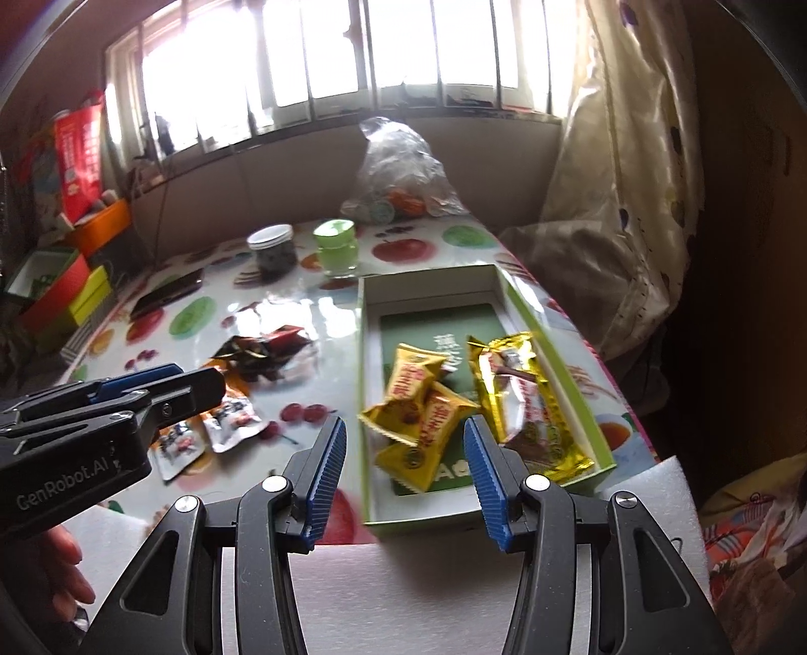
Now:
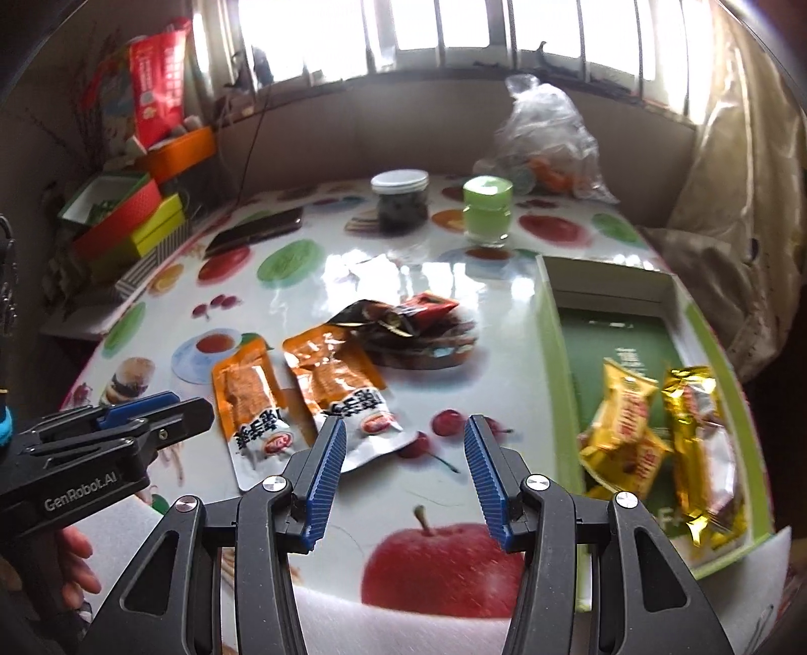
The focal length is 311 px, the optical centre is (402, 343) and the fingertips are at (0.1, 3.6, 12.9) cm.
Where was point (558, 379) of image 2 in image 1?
[360, 369]
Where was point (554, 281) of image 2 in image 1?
[369, 296]
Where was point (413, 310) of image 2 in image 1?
[269, 338]
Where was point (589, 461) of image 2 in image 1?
[369, 417]
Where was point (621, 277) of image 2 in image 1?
[442, 278]
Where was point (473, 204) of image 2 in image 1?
[323, 246]
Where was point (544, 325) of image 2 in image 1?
[361, 332]
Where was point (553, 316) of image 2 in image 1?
[359, 322]
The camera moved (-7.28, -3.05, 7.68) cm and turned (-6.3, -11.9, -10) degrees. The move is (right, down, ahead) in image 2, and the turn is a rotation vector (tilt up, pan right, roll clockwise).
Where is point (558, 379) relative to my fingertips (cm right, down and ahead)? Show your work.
In image 1: (360, 369)
Lens distortion: too large to triangulate
Estimated depth ≈ 16.7 cm
Right of the camera ≈ 9.2 cm
Down from the camera ≈ 2.2 cm
From the fingertips = (right, down, depth) - fingertips = (9.2, 2.2, 16.7) - (0.1, 3.6, 12.9) = (9.1, -1.4, 3.8) cm
Would the fingertips close on that exact spot? no
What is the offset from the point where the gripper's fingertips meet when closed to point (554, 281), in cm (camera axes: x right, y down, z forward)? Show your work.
In image 1: (369, 296)
Lens distortion: too large to triangulate
Estimated depth ≈ 24.0 cm
Right of the camera ≈ 13.0 cm
Down from the camera ≈ -5.3 cm
From the fingertips = (right, down, depth) - fingertips = (13.0, -5.3, 24.0) - (0.1, 3.6, 12.9) = (12.9, -8.9, 11.1) cm
Would the fingertips close on that exact spot? no
